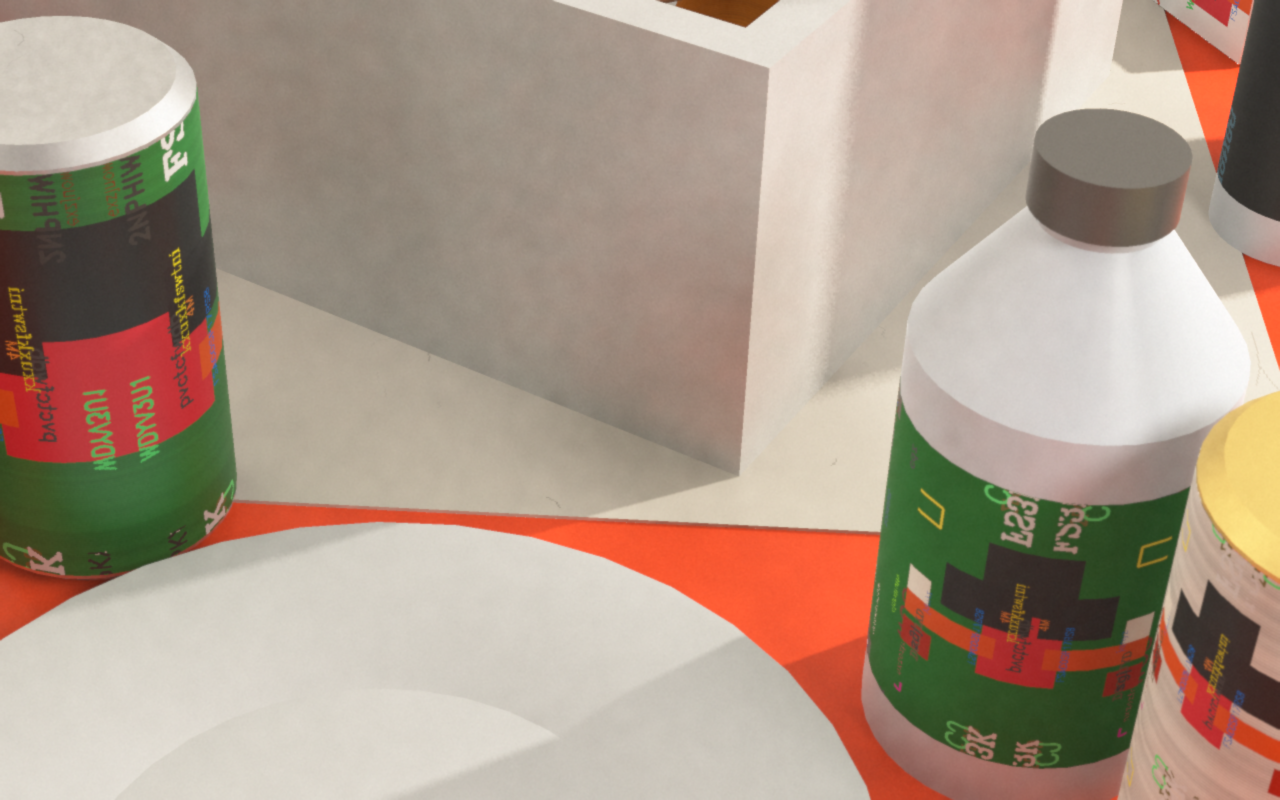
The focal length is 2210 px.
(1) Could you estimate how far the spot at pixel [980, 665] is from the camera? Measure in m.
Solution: 0.464 m.
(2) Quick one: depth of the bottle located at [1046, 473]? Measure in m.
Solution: 0.429 m.
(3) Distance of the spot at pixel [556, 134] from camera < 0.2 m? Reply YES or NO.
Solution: NO.
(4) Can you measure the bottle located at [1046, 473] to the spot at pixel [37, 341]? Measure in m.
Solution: 0.222 m.
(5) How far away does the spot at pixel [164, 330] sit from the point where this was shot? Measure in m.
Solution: 0.500 m.
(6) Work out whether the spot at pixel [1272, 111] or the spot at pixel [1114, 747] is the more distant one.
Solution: The spot at pixel [1272, 111].
